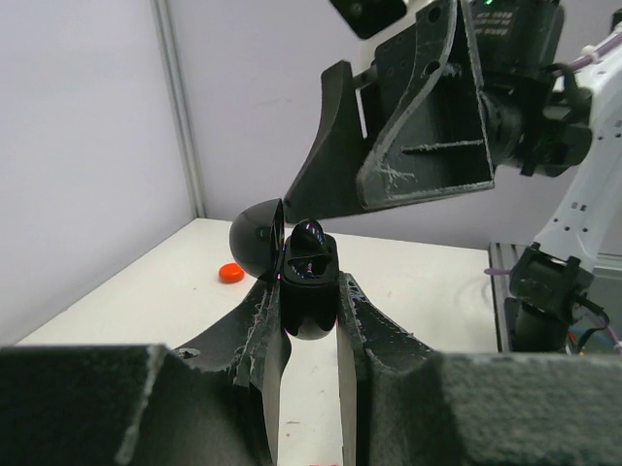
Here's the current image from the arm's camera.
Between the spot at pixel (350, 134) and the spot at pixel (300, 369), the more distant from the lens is the spot at pixel (300, 369).
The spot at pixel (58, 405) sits 3.1 cm from the camera.
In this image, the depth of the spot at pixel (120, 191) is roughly 77.6 cm.
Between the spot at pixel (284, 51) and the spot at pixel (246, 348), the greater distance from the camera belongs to the spot at pixel (284, 51).
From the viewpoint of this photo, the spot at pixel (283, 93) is 82.1 cm away.
